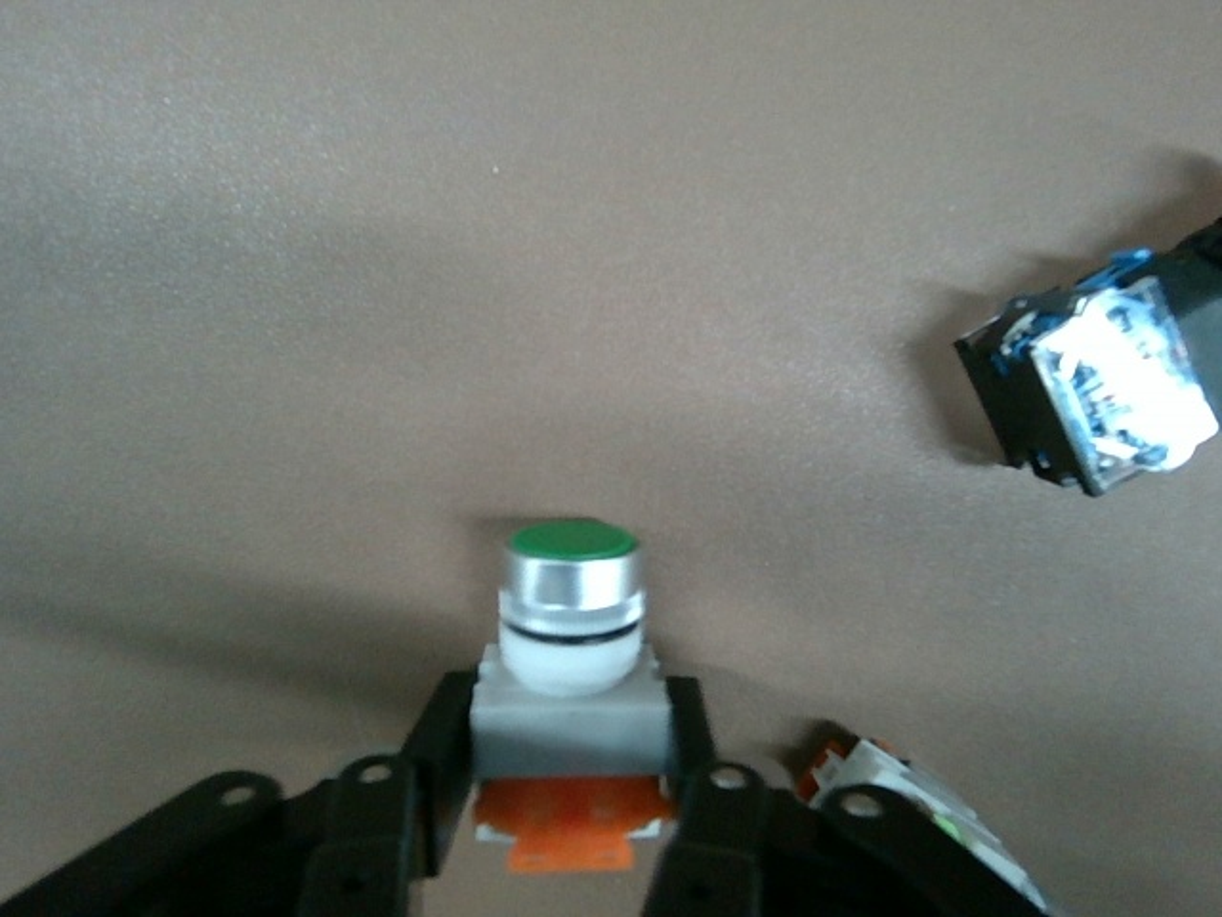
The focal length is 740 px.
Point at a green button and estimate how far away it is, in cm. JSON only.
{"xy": [566, 539], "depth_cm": 14.4}
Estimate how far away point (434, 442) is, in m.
0.149
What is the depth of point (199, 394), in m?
0.143
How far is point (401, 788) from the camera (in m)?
0.113
